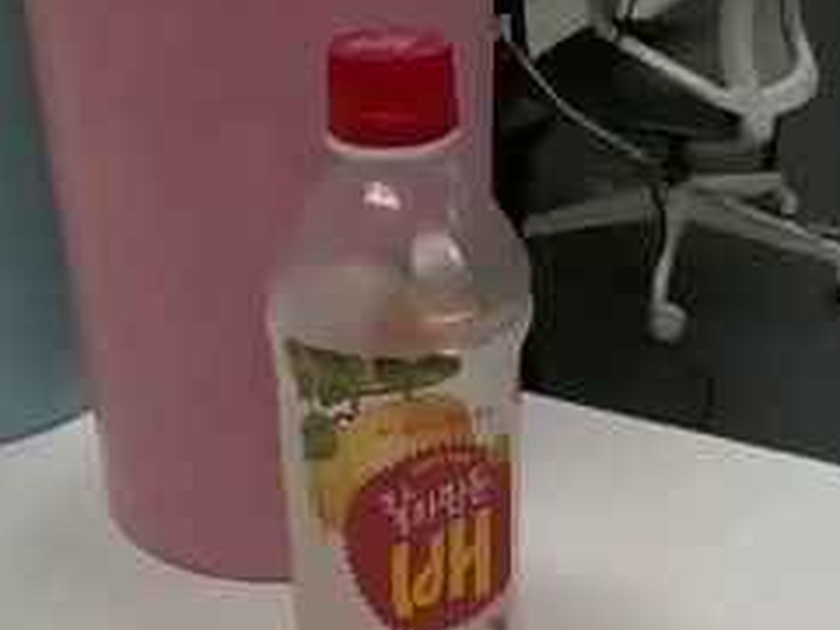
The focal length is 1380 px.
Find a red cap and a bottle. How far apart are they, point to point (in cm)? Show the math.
Red cap: at (372, 92), depth ≈ 31.7 cm
Bottle: at (397, 323), depth ≈ 32.4 cm
Offset across the image ≈ 5.4 cm
Depth offset = 32.4 − 31.7 = 0.7 cm
Distance = √(offset across the image² + depth offset²) = √(5.4² + 0.7²) = 5.4 cm
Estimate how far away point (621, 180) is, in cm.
292.8
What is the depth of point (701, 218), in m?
2.651
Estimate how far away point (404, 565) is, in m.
0.347
